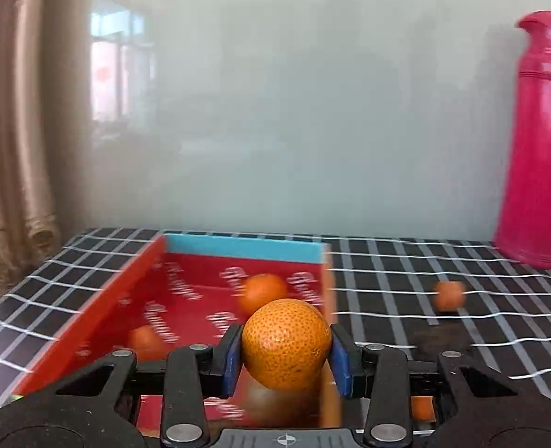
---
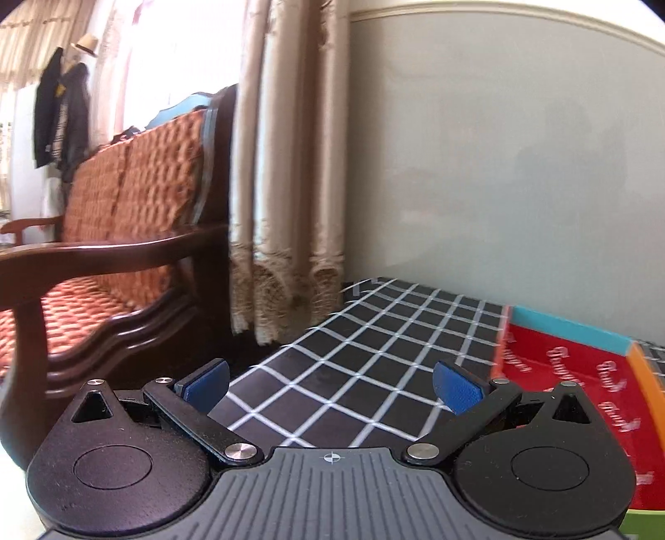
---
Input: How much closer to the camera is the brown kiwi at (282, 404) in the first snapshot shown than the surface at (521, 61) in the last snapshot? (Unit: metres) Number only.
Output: 0.17
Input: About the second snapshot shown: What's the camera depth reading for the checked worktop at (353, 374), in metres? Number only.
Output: 0.27
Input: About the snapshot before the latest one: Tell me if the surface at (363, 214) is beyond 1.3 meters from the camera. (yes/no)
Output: no
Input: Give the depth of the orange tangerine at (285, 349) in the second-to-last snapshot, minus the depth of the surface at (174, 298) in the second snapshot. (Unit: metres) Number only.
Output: -0.49
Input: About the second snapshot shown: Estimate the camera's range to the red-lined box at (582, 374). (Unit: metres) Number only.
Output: 0.25
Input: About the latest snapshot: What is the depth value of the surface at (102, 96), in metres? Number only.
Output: 1.11
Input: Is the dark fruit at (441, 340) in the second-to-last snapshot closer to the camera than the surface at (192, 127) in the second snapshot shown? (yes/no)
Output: yes
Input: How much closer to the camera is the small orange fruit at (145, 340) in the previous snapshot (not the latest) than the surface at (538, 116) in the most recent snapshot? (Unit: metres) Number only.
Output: 0.14
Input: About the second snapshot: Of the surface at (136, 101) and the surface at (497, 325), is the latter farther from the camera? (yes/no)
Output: no
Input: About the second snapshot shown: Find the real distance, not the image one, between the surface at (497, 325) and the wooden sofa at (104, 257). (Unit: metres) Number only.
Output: 0.58
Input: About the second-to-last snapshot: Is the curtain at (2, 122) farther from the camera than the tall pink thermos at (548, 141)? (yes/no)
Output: yes
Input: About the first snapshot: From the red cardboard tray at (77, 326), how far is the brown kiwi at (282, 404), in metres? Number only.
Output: 0.14
